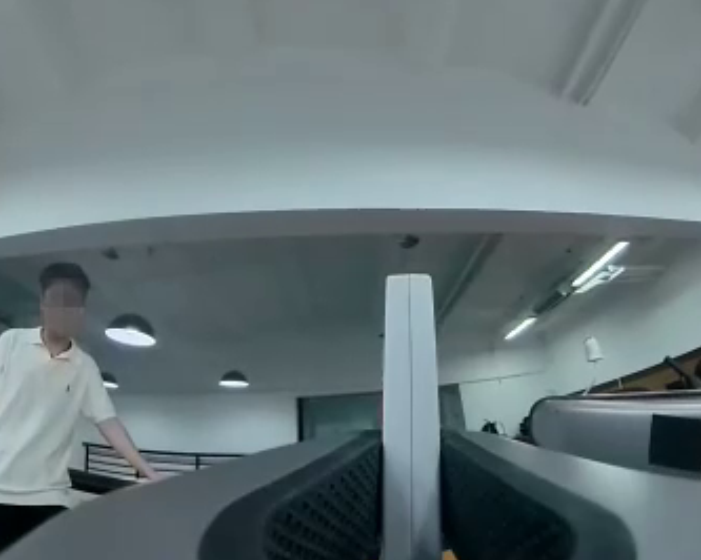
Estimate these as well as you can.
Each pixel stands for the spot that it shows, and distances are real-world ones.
dist the spot at (352, 76) to the spot at (472, 289)?
4.37 m.
How far does the spot at (405, 171) sit from the spot at (137, 129)?
1.90 m.
Distance, the spot at (438, 217) to the spot at (230, 57)?
2.27 m.
Compare the spot at (230, 57) with the spot at (405, 171): which one is closer to the camera?
The spot at (405, 171).
please estimate depth for the spot at (137, 129)
2.00 m.
How far off is the spot at (352, 76) from whoever took this picture?
2.29 m.
how far away is the spot at (211, 325) from the camera in this shot
6.12 m.
Guess how far the spot at (472, 289) is from the lens.
5.57 m.
